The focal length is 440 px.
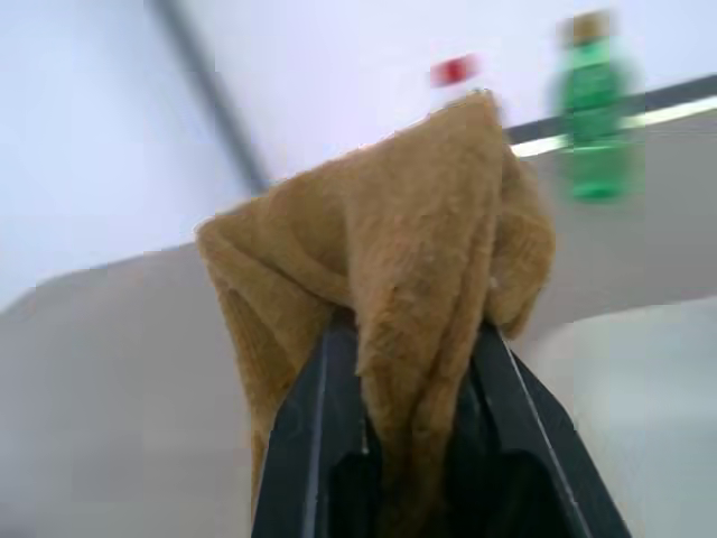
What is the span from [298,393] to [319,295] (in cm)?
3.3

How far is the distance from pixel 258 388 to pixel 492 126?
0.072 m

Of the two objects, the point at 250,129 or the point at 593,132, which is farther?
the point at 250,129

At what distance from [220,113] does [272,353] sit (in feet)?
2.538

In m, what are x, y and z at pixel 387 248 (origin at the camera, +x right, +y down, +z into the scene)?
(0.005, -0.003, 0.067)

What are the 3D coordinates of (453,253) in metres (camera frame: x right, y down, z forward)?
(0.014, -0.002, 0.063)

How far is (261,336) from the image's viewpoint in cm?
10.0

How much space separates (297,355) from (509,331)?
4.3 cm

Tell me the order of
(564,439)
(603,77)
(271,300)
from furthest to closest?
1. (603,77)
2. (271,300)
3. (564,439)

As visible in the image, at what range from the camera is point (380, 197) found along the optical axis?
0.250 ft

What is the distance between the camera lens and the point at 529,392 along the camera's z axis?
0.198 ft

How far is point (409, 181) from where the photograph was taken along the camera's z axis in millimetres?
72

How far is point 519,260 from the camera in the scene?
2.90 inches

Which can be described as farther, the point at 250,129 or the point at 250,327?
the point at 250,129

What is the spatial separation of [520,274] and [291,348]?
4.9cm

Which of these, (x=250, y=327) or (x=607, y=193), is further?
(x=607, y=193)

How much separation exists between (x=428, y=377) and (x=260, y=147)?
31.54 inches

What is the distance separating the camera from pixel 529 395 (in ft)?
0.198

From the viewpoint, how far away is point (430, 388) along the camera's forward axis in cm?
6.0

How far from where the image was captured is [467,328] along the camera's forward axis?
0.063 m

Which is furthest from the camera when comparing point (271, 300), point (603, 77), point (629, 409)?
point (603, 77)

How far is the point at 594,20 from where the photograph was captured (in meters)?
0.337

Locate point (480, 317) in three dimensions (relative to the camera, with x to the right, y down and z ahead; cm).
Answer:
(1.9, 0.7, 6.5)
